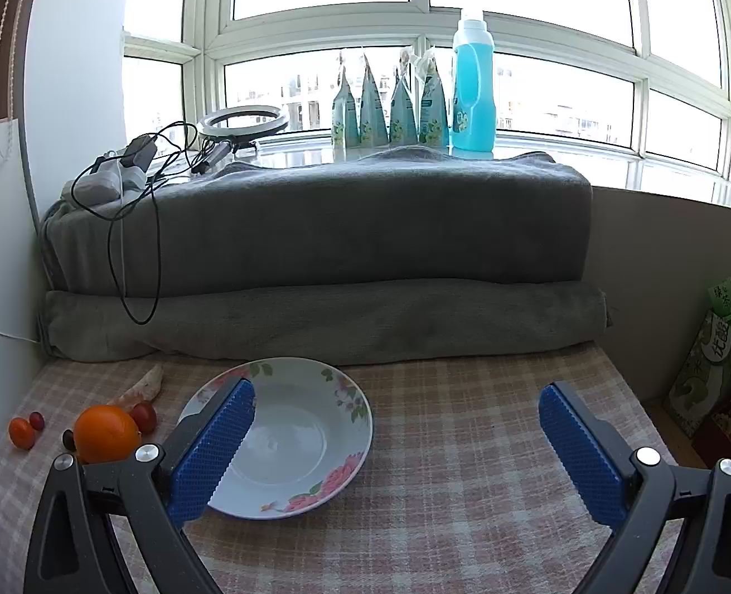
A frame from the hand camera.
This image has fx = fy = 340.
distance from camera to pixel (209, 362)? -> 39.9 centimetres or so.
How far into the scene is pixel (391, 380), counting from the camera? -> Somewhere near 36.3 centimetres.
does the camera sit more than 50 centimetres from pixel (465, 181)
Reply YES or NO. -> NO
